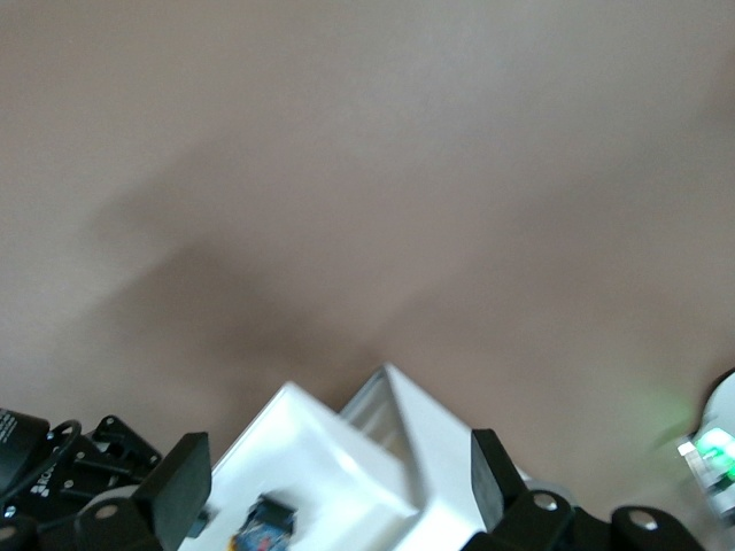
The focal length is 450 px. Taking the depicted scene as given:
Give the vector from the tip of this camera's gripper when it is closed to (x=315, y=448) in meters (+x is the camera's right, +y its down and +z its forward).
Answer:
(-0.033, 0.076, 0.188)

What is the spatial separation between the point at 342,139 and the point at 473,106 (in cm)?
15.7

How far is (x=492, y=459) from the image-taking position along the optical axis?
127 mm

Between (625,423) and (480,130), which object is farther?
(625,423)

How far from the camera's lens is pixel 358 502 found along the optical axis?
0.36m

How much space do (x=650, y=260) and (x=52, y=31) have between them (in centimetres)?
74.4

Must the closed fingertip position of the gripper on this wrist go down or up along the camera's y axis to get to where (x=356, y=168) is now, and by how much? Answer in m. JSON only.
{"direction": "up", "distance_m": 0.187}

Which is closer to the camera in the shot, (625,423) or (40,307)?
(40,307)

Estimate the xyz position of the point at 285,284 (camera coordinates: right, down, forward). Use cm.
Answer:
(-10.2, 0.8, 53.5)

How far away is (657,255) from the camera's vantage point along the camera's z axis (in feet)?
1.84

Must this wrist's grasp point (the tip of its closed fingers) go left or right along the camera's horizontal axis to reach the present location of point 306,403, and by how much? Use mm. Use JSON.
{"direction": "left", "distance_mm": 40}

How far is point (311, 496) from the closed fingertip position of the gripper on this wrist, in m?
0.23

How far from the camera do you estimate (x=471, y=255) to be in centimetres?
54.4

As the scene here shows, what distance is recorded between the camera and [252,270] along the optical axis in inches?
20.86

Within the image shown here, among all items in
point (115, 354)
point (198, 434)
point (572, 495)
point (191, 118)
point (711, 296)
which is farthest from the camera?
point (572, 495)

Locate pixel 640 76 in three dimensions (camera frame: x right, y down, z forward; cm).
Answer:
(31.9, -23.8, 52.1)

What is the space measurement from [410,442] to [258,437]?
0.12 m

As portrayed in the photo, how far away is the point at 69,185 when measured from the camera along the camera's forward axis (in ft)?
1.64

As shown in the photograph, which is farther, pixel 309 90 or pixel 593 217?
pixel 593 217

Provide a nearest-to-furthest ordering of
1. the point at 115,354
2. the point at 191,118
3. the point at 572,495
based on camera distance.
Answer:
the point at 191,118
the point at 115,354
the point at 572,495

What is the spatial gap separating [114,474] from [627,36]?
2.225ft

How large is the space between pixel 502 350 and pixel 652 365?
8.25 inches

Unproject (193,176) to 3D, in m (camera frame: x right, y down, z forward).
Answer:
(-0.203, -0.116, 0.507)

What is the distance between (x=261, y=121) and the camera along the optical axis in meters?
0.50

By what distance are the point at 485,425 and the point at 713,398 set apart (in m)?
0.31

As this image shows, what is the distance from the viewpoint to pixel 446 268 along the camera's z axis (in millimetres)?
545

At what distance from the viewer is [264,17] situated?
19.07 inches
